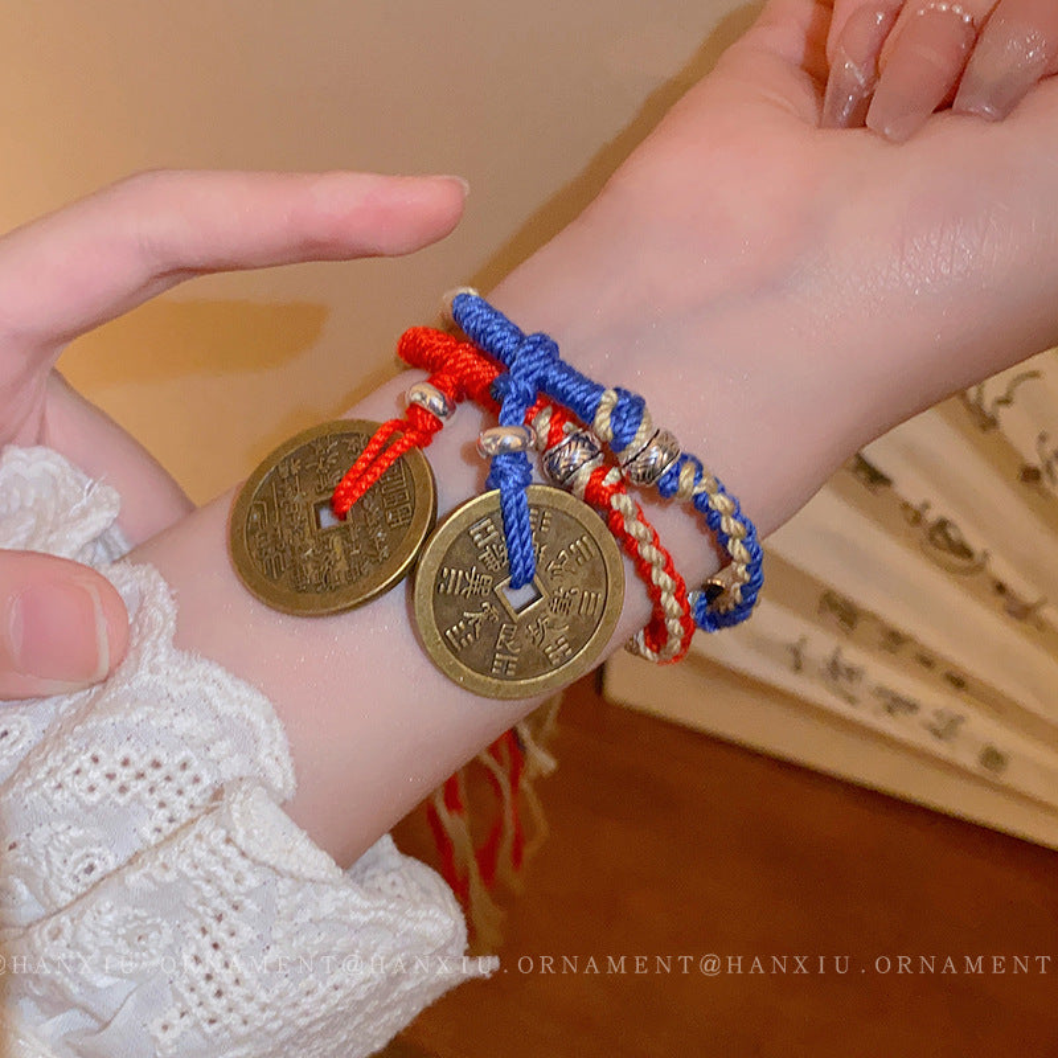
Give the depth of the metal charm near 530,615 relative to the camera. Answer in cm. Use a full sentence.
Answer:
Relative to the camera, the metal charm near 530,615 sits at a depth of 19.3 centimeters.
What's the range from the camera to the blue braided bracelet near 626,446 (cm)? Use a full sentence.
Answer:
The estimated depth of the blue braided bracelet near 626,446 from the camera is 18.8 centimeters.
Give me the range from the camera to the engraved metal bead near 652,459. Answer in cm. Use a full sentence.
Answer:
The z-distance from the camera to the engraved metal bead near 652,459 is 18.9 centimeters.
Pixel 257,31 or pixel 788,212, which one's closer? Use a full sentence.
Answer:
Comparing pixel 788,212 with pixel 257,31, the nearer to the camera is pixel 788,212.
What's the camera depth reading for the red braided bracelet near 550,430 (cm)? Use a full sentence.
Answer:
Measured from the camera, the red braided bracelet near 550,430 is 19.2 centimeters away.
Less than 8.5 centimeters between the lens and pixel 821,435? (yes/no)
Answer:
no
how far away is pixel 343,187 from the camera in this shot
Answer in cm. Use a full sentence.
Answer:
In camera coordinates, pixel 343,187 has a depth of 20.3 centimeters.
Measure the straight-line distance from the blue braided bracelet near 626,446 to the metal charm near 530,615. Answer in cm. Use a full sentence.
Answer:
As the crow flies, the blue braided bracelet near 626,446 to the metal charm near 530,615 is 2.5 centimeters.
